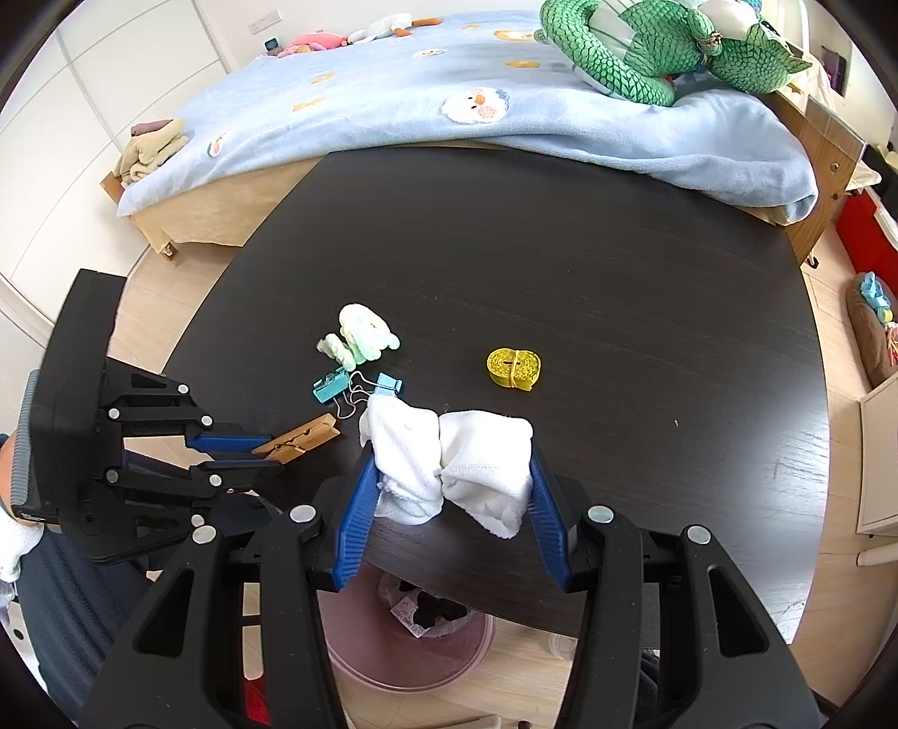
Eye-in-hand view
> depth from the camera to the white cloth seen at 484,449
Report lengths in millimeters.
About 102 mm.
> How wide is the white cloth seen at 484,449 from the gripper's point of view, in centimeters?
About 2.7 cm.
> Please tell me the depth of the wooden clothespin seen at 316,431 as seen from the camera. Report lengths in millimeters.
About 192 mm.
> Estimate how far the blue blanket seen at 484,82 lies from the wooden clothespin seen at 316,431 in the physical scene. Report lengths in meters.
About 0.469 m.
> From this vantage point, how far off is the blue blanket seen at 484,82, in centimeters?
About 35.2 cm.
